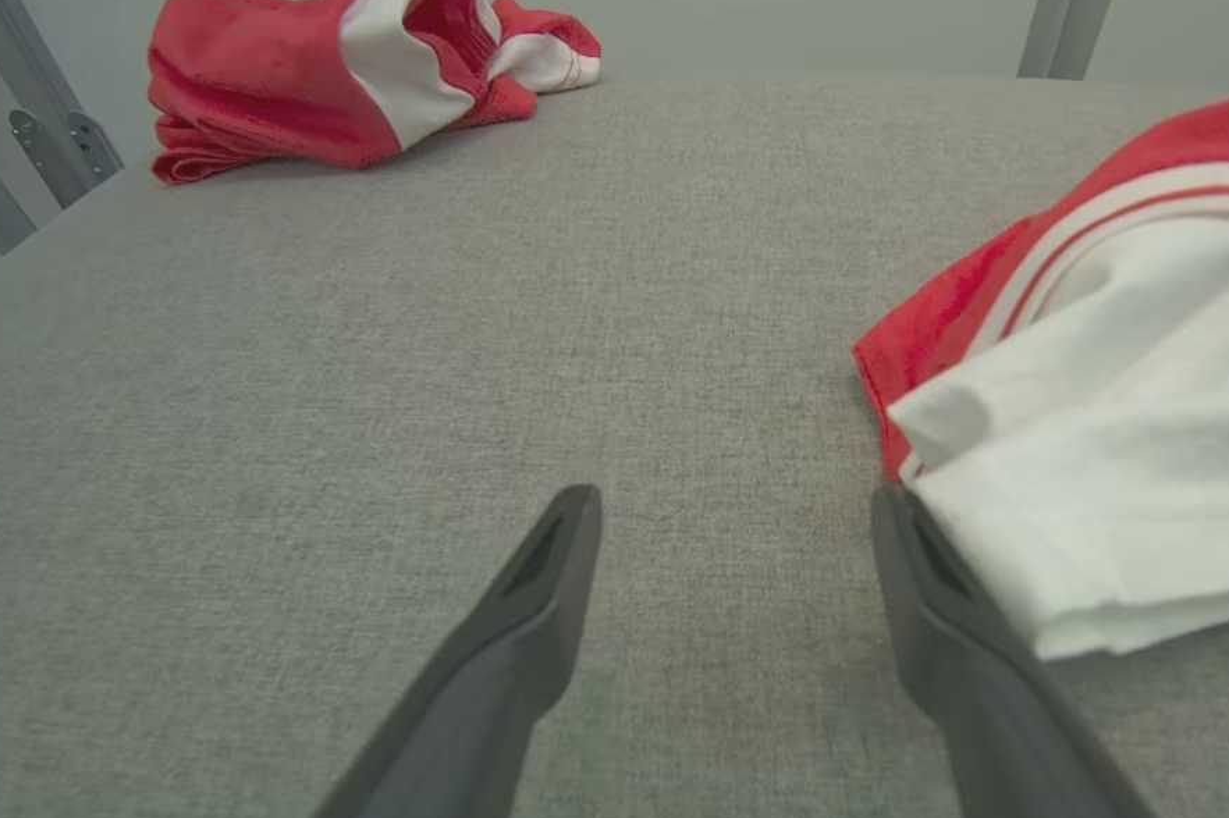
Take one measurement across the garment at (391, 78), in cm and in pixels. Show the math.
True size ≈ 18.7 cm
Edges: (149, 88), (599, 71)
Apparent size = √((599 − 149)² + (88 − 71)²) = 450 px
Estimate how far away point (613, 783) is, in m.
0.120
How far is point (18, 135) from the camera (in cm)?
59.5
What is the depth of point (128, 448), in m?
0.167
